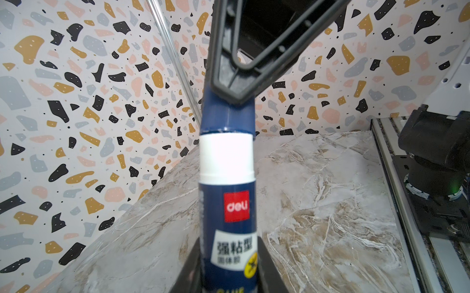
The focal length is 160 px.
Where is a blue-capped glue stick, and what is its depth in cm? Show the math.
Position in the image: (227, 204)
Endpoints: (199, 189), (255, 188)
Span in the image = √((255 - 199)² + (189 - 188)²) = 56 px
Real span ≈ 2.3 cm
Depth = focal length × real span / span in the image = 160 × 2.3 / 56 = 6.6 cm
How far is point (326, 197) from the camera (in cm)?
37.4
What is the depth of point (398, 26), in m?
0.440
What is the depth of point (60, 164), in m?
0.458
